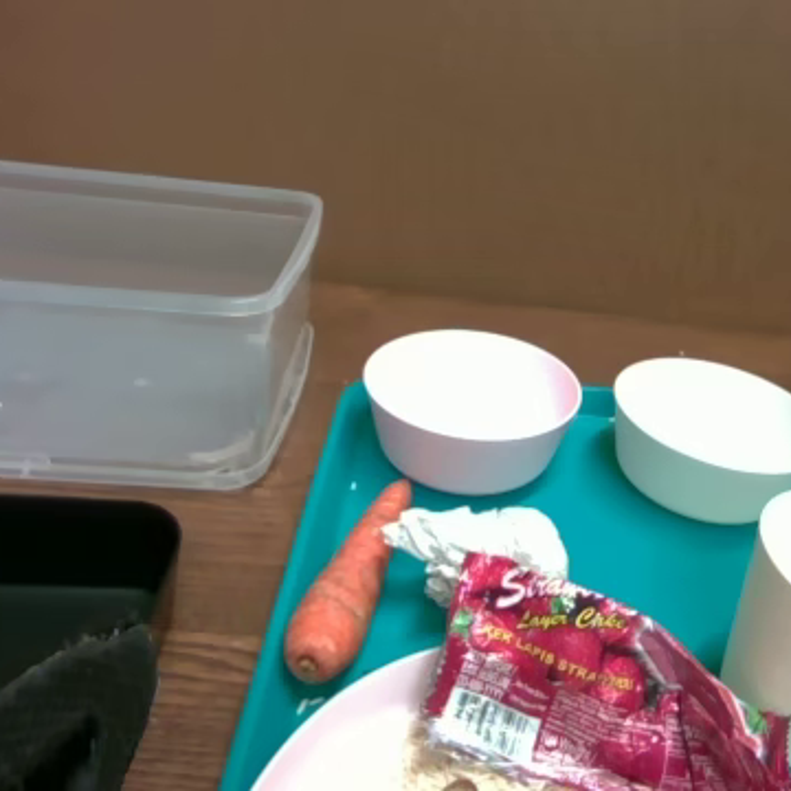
[INFO] left or right from the gripper to the white bowl at pixel (477, 396): left
[INFO] fingertips → the carrot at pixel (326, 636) (cm): 18.0
[INFO] lateral move to align with the teal tray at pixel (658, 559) (cm; use signs: + is left): -8.1
[INFO] the teal tray along-axis offset from the fingertips (cm): 21.5
[INFO] TCP to the white bowl at pixel (477, 396) along tool axis (cm): 31.8
